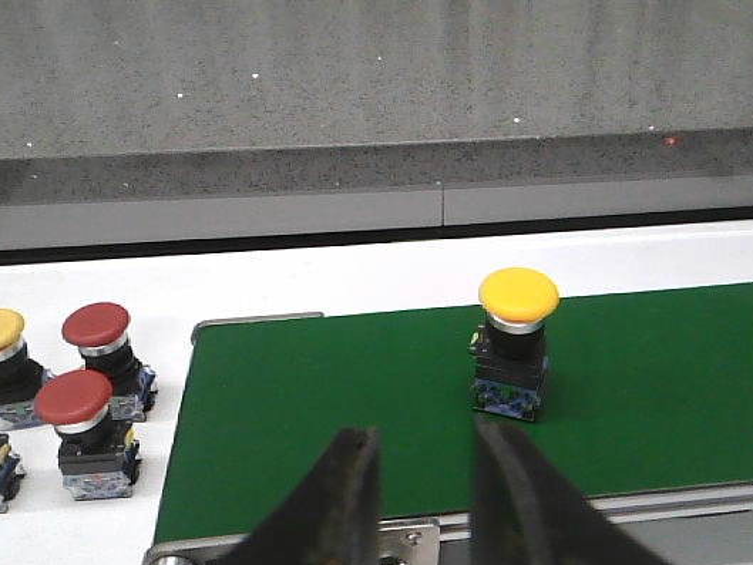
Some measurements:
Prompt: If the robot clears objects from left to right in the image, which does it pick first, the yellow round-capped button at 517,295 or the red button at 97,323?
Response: The red button

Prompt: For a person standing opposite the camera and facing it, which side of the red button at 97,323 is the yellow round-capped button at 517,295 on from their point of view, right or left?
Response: Left

